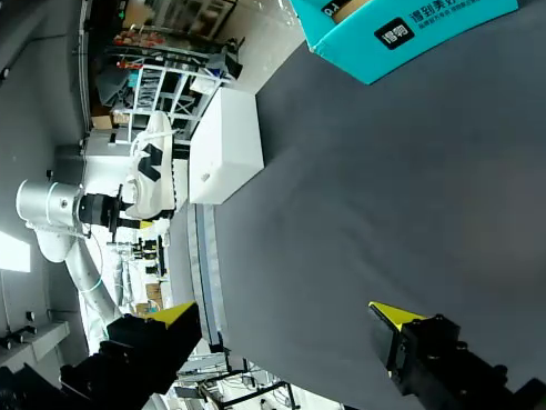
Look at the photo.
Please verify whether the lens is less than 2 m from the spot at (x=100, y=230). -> No
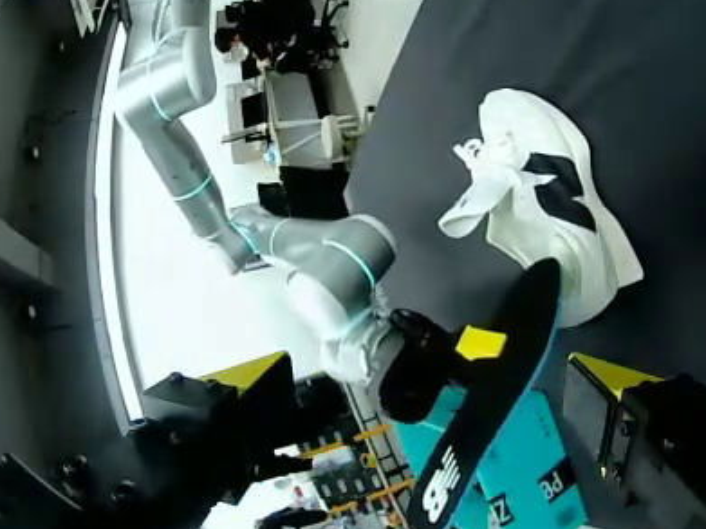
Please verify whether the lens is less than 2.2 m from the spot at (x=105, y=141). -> No
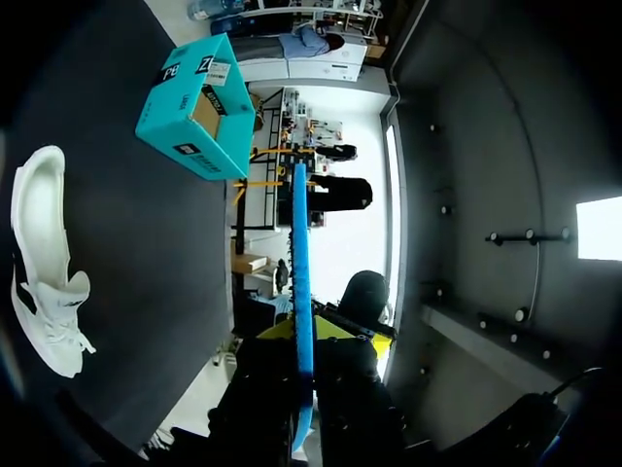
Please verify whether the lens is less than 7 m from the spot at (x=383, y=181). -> Yes
